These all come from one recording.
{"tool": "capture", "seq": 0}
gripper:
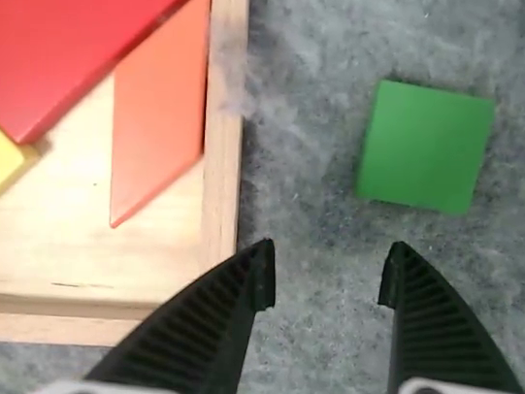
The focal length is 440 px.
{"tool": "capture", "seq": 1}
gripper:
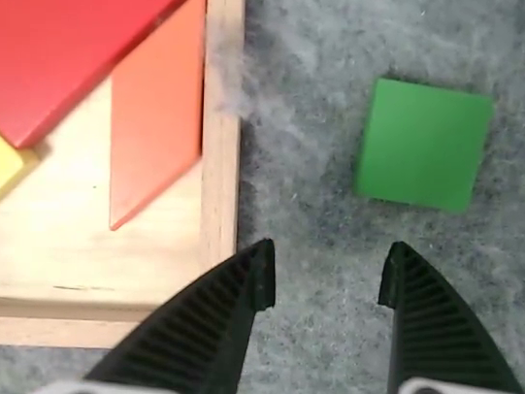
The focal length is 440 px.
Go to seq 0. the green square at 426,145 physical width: 3.8 cm
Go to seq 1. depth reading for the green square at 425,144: 13.9 cm
